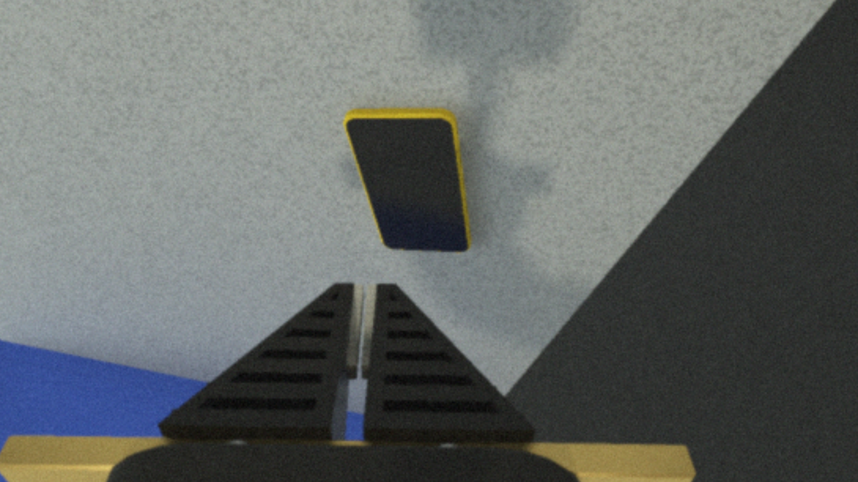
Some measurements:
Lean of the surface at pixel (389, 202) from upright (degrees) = 90
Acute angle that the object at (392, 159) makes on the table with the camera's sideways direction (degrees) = 83
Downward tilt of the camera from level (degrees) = 34
